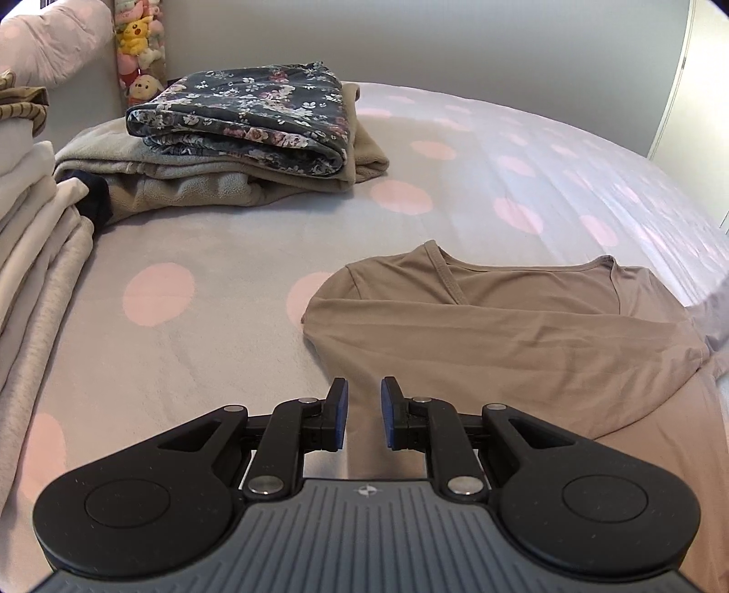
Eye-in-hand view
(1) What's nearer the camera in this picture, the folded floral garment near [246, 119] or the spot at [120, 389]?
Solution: The spot at [120, 389]
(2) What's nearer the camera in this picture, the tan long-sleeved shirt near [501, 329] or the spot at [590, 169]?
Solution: The tan long-sleeved shirt near [501, 329]
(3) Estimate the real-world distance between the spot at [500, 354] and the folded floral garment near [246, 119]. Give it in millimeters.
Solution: 300 mm
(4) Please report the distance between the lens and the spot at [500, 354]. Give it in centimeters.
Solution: 23.6 cm
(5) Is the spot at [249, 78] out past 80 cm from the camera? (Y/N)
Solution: N
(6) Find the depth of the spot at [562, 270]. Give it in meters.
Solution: 0.317 m
